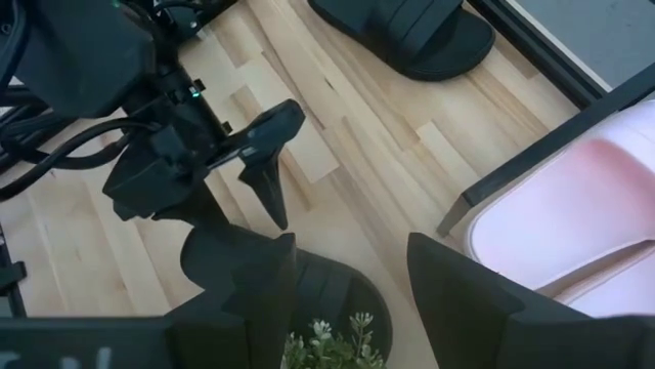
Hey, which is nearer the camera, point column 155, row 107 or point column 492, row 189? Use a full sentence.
Comparing point column 155, row 107 and point column 492, row 189, the smaller distance from the camera belongs to point column 492, row 189.
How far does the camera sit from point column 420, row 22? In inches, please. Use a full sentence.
The distance from the camera to point column 420, row 22 comes out to 14.5 inches.
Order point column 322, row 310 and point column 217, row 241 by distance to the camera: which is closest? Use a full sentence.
Comparing point column 322, row 310 and point column 217, row 241, the smaller distance from the camera belongs to point column 322, row 310.
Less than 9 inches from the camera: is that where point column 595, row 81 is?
no
